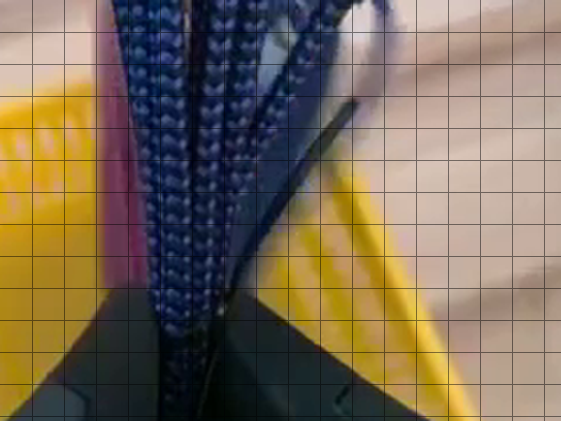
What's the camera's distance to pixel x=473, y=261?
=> About 265 mm.
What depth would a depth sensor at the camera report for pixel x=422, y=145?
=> The depth is 274 mm.
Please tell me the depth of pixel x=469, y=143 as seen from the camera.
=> It's about 278 mm away.
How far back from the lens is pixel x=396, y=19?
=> 288 mm.
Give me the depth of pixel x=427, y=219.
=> About 265 mm from the camera.
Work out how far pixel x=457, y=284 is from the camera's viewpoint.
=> Looks like 261 mm.
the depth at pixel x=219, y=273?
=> Estimated at 96 mm.
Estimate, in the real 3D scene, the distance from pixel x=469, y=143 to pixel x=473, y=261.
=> About 42 mm apart.
